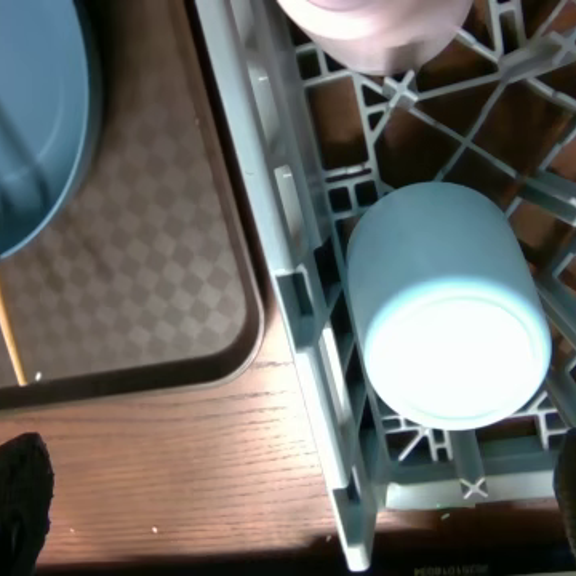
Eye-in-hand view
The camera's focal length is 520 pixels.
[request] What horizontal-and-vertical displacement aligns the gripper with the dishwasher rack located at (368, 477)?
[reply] The move is 4 centimeters right and 13 centimeters down.
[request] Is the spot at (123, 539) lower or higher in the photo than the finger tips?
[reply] The spot at (123, 539) is lower in the photo.
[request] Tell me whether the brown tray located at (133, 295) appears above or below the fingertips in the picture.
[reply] In the picture, the brown tray located at (133, 295) is above the fingertips.
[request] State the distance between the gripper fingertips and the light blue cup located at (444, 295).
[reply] Close to 10 centimeters.
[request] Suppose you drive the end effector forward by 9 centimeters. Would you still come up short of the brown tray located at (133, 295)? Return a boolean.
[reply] true
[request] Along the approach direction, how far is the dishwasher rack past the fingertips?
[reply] 13 centimeters in the pointing direction.
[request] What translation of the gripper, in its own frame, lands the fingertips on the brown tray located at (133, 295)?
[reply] In gripper coordinates, the offset from the fingertips to the brown tray located at (133, 295) is 10 centimeters left, 7 centimeters down and 21 centimeters forward.
